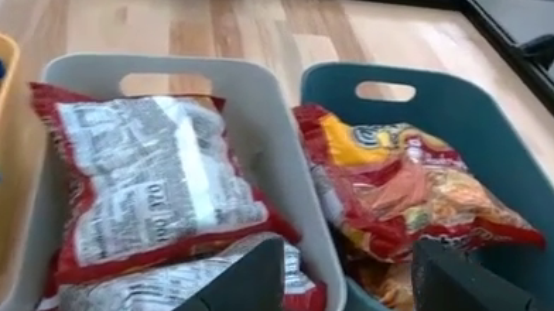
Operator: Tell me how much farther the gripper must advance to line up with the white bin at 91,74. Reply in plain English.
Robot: The fingertips would come level with the white bin at 91,74 after a forward move of 0.205 meters.
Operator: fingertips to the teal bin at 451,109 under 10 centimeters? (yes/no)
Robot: No.
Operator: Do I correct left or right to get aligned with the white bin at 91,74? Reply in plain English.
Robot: With the gripper as reference, the white bin at 91,74 sits to the left.
